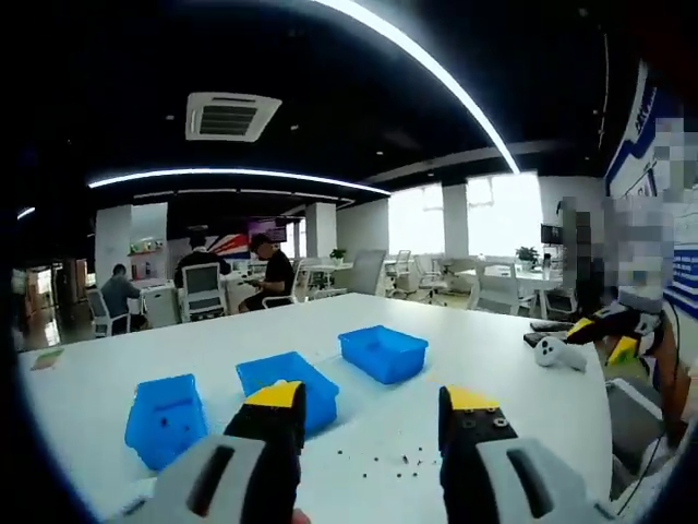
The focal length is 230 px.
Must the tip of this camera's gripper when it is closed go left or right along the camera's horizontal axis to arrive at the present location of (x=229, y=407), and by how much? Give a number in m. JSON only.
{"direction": "left", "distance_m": 0.225}

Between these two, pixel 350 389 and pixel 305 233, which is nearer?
pixel 350 389

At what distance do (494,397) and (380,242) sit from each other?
15.842 ft

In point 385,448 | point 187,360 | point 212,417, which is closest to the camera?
point 385,448

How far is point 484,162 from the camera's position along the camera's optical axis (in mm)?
3386

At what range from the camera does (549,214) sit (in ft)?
9.934

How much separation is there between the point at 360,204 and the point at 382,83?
11.946 feet

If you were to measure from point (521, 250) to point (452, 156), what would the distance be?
1.918 meters

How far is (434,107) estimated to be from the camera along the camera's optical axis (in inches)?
79.02

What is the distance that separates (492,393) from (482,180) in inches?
181.38

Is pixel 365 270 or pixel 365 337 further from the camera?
pixel 365 270

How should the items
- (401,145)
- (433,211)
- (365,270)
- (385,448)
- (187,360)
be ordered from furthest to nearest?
(433,211)
(401,145)
(365,270)
(187,360)
(385,448)

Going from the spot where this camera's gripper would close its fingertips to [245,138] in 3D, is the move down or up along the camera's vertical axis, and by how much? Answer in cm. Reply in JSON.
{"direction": "up", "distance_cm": 169.3}

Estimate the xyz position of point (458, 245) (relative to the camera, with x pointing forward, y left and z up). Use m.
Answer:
(4.221, -1.841, 0.702)

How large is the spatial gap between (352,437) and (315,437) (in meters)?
0.050

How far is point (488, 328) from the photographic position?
0.626m

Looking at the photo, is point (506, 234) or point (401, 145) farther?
point (506, 234)

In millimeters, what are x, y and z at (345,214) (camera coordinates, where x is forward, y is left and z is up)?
(5514, 488, 1639)

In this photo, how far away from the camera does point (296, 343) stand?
1.971 feet

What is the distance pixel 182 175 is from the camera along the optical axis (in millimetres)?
2693

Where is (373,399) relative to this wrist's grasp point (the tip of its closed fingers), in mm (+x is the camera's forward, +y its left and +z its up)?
(224, -17, -147)

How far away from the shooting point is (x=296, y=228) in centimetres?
531.6

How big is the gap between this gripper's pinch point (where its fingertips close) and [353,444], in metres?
0.199

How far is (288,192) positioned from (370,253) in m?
3.676

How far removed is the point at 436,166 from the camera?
3433 mm

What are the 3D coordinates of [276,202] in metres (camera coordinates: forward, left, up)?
(4.940, 2.096, 1.855)

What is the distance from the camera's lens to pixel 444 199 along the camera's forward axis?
4286mm
